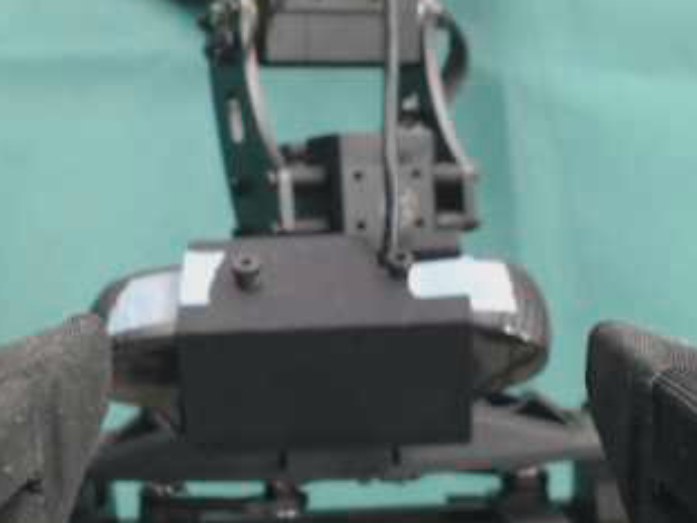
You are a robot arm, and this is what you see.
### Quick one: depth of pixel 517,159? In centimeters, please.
~60.0 cm

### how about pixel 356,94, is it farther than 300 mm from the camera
Yep

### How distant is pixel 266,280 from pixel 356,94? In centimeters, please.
~36.2 cm

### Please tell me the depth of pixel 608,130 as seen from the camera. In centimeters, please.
~61.5 cm

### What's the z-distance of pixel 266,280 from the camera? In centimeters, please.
~26.6 cm

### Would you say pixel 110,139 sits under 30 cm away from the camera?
Nope

